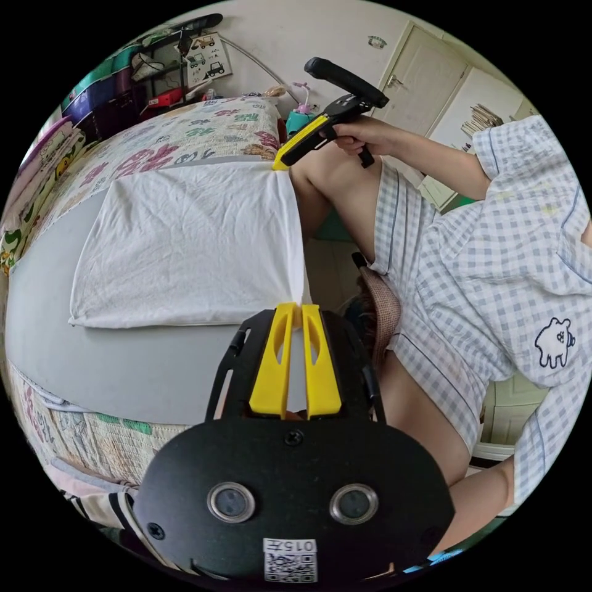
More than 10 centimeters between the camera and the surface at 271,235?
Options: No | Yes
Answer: Yes
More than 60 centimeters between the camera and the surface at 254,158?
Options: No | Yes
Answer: No
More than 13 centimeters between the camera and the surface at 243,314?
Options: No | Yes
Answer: Yes
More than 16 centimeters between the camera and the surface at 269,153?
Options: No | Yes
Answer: Yes
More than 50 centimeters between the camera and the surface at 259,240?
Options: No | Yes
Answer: No
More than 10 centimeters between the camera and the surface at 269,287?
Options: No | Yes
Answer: Yes
